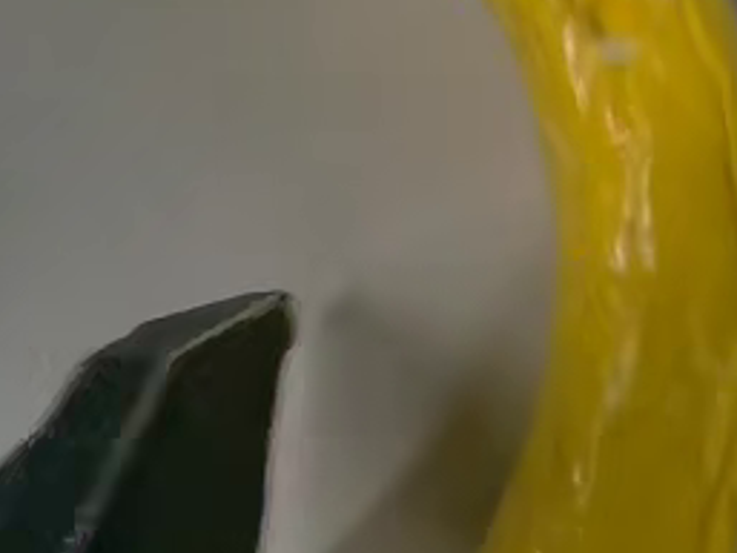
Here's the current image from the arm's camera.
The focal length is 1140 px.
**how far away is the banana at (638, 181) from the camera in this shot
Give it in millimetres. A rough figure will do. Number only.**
94

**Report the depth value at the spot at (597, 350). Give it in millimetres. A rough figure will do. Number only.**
96

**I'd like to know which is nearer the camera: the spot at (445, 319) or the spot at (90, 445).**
spot at (90, 445)

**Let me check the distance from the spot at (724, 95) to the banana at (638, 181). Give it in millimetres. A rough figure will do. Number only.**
10

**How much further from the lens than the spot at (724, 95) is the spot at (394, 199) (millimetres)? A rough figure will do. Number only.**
26

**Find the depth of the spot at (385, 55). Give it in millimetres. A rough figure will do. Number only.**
119

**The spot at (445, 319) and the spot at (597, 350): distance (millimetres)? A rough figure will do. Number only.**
25

